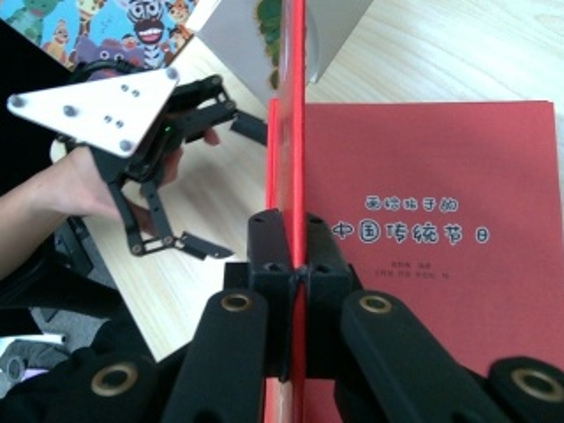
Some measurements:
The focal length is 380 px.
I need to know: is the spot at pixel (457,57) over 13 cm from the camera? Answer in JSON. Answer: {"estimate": true}
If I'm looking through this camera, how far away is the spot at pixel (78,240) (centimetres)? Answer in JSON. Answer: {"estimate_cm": 142.4}
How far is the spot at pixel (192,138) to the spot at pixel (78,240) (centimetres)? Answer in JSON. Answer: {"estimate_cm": 133.6}
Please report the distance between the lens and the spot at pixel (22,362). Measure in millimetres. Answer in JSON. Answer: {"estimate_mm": 1320}
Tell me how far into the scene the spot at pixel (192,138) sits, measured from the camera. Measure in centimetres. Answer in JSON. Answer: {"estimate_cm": 31.2}
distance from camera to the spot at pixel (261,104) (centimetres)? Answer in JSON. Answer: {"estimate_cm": 37.7}
